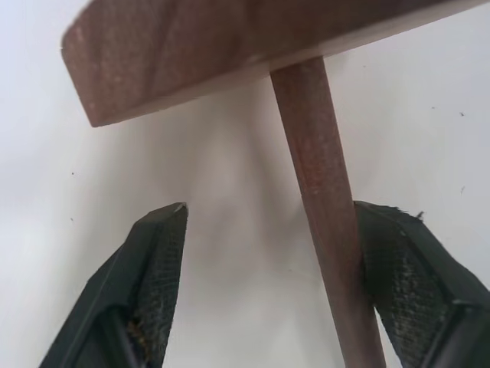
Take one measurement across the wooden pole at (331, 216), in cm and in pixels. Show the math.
Actual span: about 1.3 cm
Endpoints: (308, 222), (354, 211)
Apparent span = sqrt((354 - 308)^2 + (222 - 211)^2) = 47 px
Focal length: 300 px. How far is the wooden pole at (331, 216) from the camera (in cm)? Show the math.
Distance from the camera = focal length * actual span / apparent span = 300 * 1.3 / 47 = 8.3 cm
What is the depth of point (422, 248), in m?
0.066
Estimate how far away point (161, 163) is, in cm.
11.6
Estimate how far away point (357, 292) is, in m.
0.085
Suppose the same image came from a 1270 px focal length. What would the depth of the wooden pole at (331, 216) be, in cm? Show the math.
Distance from the camera = focal length * actual span / apparent span = 1270 * 1.3 / 47 = 35.1 cm
